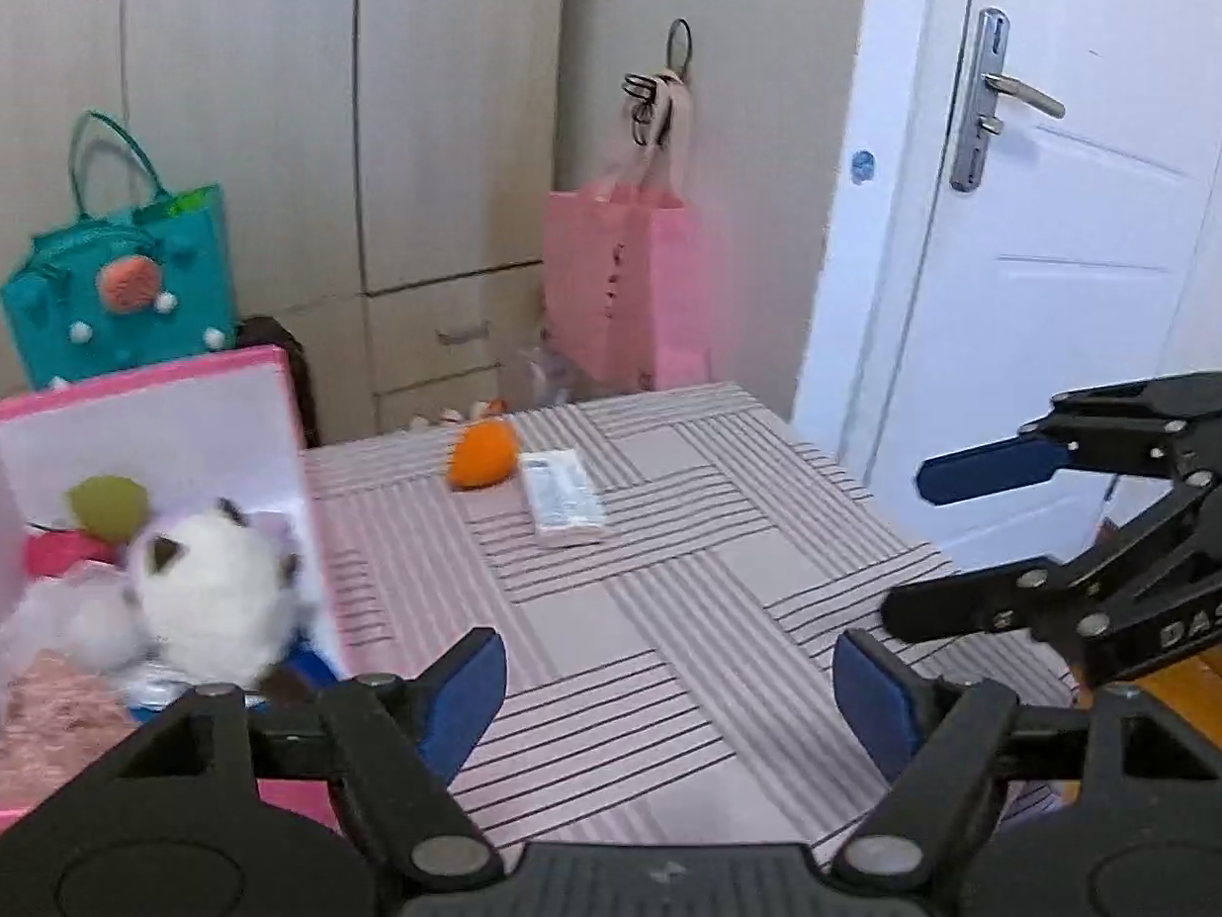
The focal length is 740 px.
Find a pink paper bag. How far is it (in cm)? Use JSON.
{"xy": [619, 285], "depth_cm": 96.1}
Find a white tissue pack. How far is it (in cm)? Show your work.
Pixel: (562, 500)
Edge pixels: (527, 506), (595, 484)
Size in the image = √((595 - 527)² + (506 - 484)²) = 71 px
Actual size ≈ 4.6 cm
Depth = focal length × actual size / size in the image = 740 × 4.6 / 71 = 47.9 cm
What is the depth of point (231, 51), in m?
0.781
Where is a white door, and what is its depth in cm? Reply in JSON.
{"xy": [1049, 206], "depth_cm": 85.1}
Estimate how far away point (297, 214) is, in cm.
97.6
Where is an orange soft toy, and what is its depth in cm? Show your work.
Pixel: (482, 453)
Edge pixels: (482, 419), (482, 488)
Size in the image = 488 - 419 = 69 px
Actual size ≈ 4.5 cm
Depth = focal length × actual size / size in the image = 740 × 4.5 / 69 = 48.3 cm
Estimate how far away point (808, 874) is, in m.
0.057
